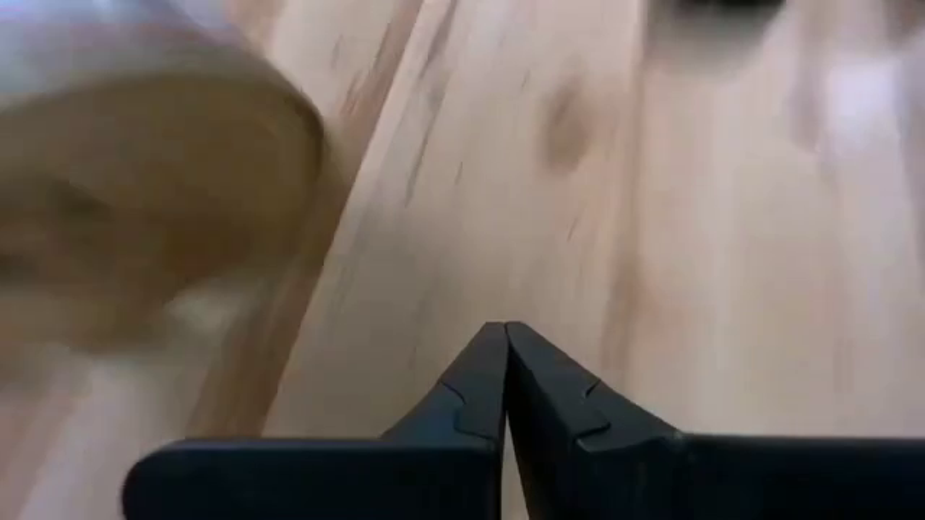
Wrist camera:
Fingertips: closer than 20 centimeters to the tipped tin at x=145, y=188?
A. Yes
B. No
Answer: A
